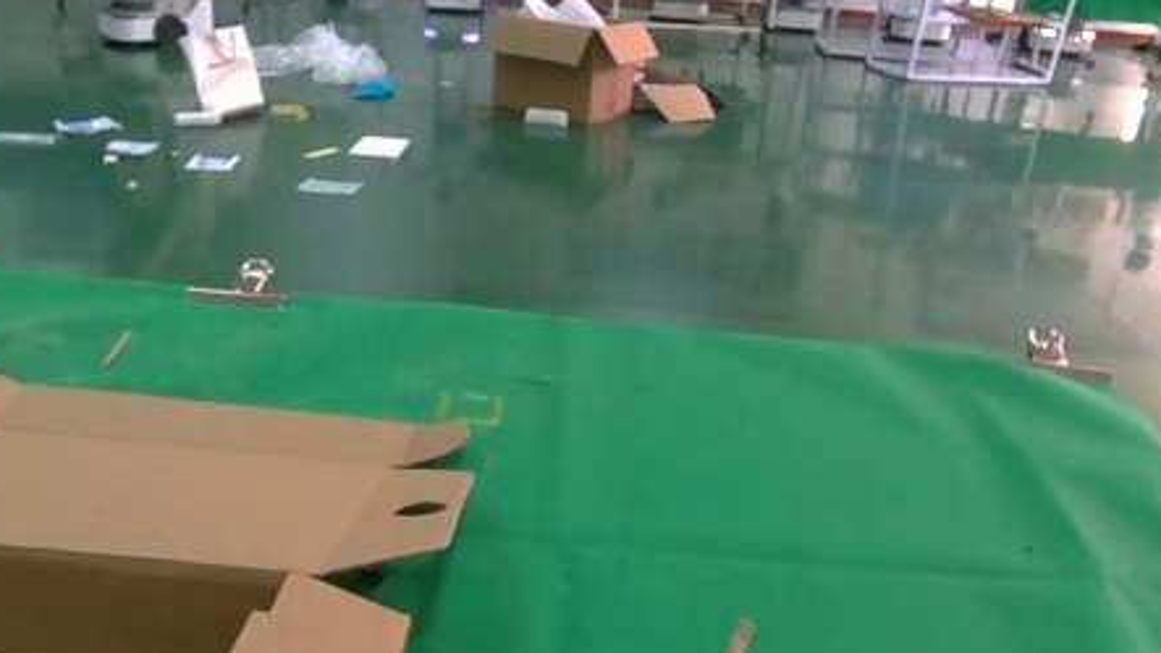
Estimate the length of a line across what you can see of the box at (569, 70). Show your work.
Physical size ≈ 56.2 cm
Opposite edges: (496, 64), (632, 76)
Apparent size = √((632 - 496)² + (76 - 64)²) = 137 px
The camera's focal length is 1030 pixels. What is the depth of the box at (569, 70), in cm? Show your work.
Distance from the camera = focal length · physical size / apparent size = 1030 · 56.2 / 137 = 422.5 cm
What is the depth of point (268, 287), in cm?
79.5
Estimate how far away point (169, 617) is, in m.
0.410
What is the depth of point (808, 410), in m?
0.646
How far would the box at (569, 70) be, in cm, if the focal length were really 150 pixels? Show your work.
Distance from the camera = focal length · physical size / apparent size = 150 · 56.2 / 137 = 61.5 cm
